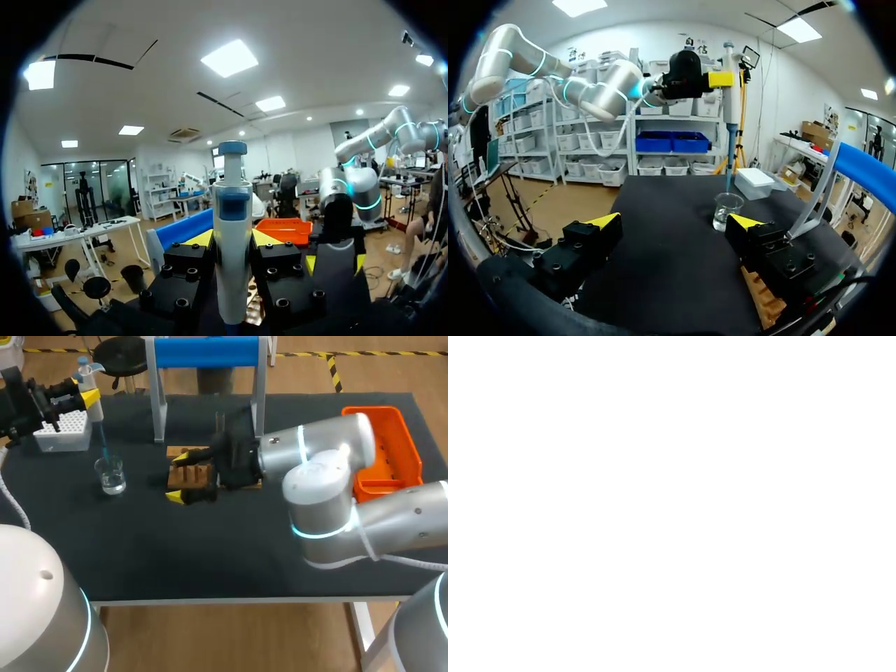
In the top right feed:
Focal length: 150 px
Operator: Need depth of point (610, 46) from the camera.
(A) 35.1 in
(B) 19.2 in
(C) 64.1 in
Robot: (C)
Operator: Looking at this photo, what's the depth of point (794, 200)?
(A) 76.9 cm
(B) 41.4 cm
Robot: (B)
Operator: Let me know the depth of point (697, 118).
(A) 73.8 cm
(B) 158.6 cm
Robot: (B)
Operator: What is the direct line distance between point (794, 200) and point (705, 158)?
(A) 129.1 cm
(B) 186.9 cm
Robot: (B)
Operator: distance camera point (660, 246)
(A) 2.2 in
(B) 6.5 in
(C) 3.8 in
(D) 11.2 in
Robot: (D)
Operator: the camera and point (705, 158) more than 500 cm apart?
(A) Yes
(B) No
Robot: (B)
